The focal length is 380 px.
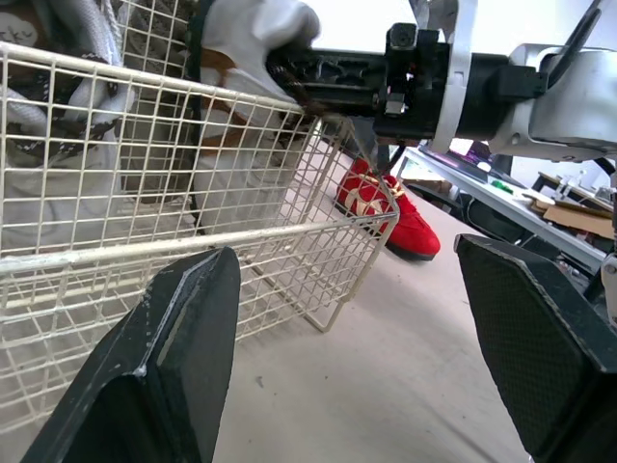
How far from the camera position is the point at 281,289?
0.912ft

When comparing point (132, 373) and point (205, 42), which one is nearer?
point (132, 373)

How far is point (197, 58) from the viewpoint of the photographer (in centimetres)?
20.9

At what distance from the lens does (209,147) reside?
0.219 m

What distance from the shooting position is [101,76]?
0.472ft

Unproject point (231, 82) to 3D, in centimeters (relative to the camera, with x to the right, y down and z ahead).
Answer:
(-4.3, -7.9, 20.4)

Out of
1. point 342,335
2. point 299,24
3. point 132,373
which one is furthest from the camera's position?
point 342,335

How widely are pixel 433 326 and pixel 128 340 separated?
12.35 inches

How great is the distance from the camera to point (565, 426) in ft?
0.201

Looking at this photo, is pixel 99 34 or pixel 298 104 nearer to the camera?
pixel 99 34

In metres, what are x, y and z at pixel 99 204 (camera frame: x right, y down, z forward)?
(-0.112, -0.014, 0.200)

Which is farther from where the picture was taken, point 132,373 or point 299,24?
point 299,24

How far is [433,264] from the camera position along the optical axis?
0.472m

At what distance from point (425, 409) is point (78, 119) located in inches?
9.74

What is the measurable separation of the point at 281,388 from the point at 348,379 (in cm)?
4.8

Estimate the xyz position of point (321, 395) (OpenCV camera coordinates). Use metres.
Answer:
(0.006, 0.096, 0.220)

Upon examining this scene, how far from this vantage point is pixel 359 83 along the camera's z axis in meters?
0.201

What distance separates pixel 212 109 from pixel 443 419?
23.3 centimetres

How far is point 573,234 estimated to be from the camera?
1208mm

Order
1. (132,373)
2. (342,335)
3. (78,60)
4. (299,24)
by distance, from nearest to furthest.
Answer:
(132,373)
(78,60)
(299,24)
(342,335)

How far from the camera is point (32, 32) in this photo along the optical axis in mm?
144

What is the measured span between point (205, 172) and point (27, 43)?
0.339 ft

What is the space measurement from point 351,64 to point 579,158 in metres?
0.142
